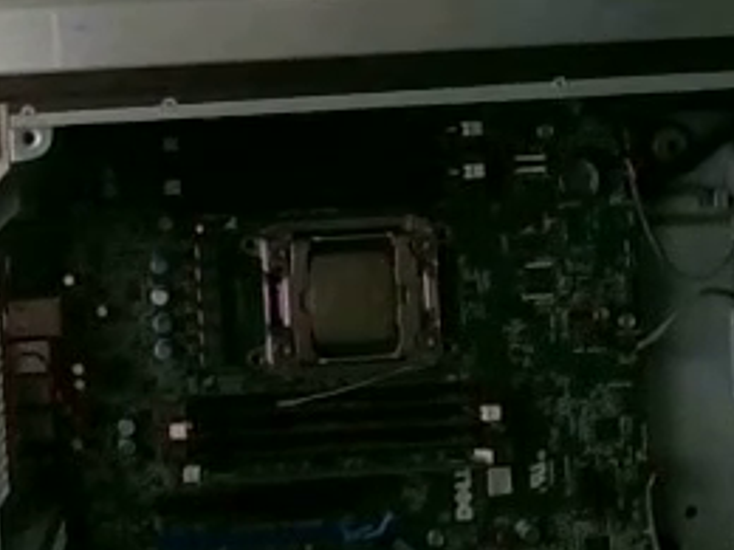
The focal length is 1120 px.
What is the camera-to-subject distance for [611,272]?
56.9 cm

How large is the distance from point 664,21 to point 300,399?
26.6 centimetres

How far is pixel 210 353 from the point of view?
1.760ft

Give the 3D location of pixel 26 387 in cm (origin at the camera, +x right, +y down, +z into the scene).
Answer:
(-15.9, 5.3, 51.3)

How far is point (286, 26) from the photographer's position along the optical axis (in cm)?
55.6

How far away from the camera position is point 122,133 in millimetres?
522

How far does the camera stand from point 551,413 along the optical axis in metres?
0.570

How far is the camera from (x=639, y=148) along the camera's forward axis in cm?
57.9

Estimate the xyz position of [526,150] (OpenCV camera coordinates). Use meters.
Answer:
(0.076, -0.061, 0.557)

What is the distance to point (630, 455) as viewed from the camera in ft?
1.895

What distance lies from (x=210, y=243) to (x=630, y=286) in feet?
0.679

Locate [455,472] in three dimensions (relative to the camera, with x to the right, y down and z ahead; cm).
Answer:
(4.1, 9.5, 56.3)

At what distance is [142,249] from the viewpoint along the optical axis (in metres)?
0.531

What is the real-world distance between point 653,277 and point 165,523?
10.65 inches

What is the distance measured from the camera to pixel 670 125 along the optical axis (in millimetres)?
583

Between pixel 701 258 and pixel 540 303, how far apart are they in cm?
9.0

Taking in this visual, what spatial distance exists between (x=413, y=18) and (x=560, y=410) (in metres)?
0.207
